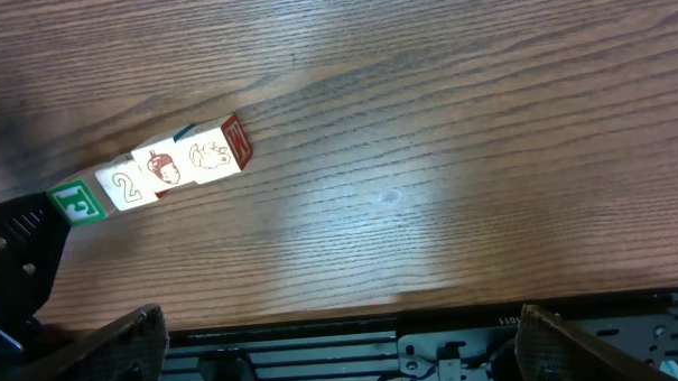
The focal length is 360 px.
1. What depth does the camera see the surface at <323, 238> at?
27.5 centimetres.
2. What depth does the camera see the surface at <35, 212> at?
21.6 centimetres.
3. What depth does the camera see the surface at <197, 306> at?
31.4 centimetres.
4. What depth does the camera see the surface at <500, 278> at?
28.4 centimetres.
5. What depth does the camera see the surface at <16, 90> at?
23.4 centimetres.
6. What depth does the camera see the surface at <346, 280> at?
29.3 centimetres.
